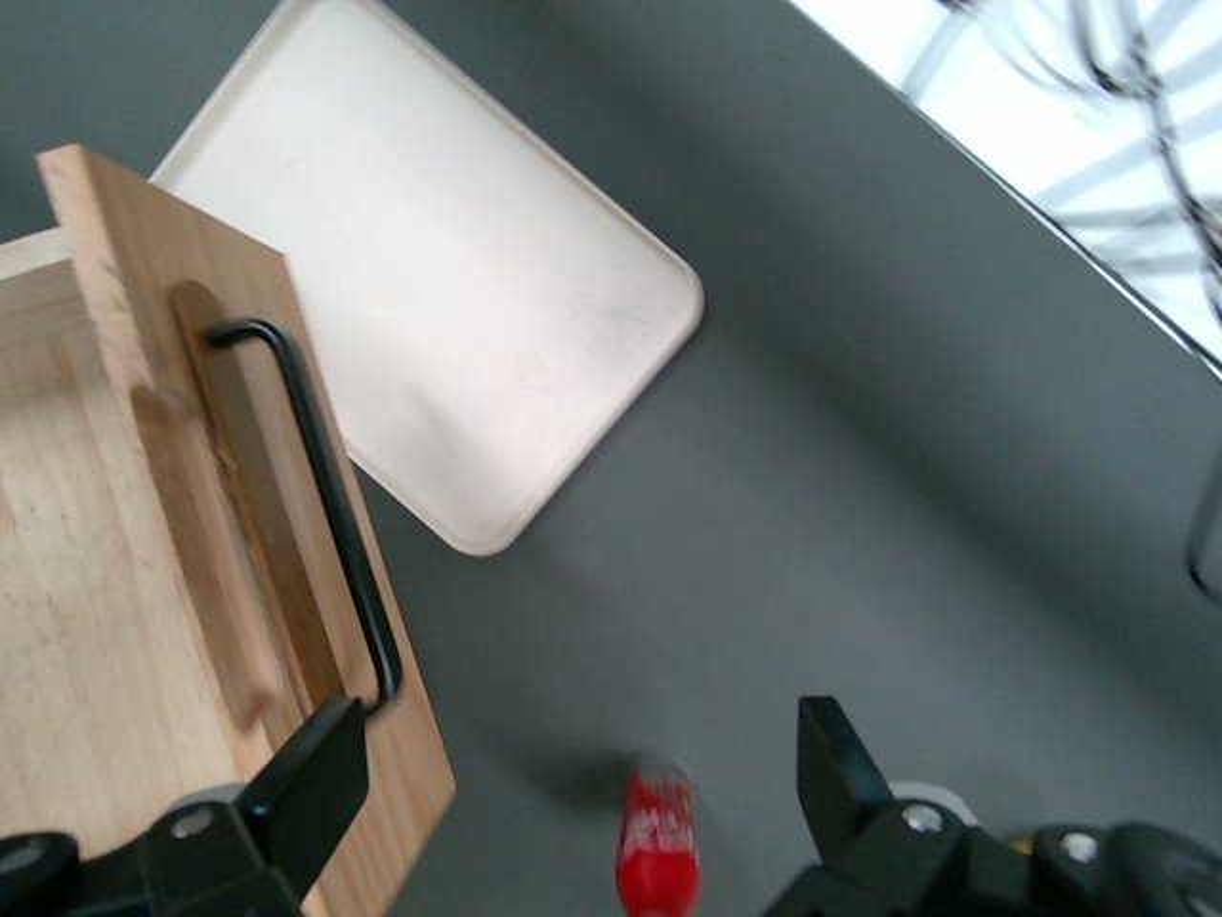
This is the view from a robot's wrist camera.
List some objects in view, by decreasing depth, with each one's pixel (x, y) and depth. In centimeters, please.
white tray: [480, 314], 54.8 cm
red bottle: [657, 860], 43.8 cm
wooden drawer box: [228, 484], 24.1 cm

